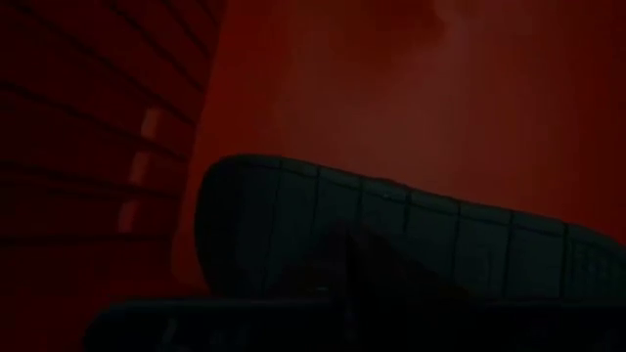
The camera is separated from the surface at (369, 236) by 9 cm.
The z-distance from the camera to the surface at (435, 282) is 6 cm.
The 3D distance between the surface at (431, 280) and the surface at (389, 264) comes to 1 cm.
The scene depth at the surface at (377, 254) is 7 cm.
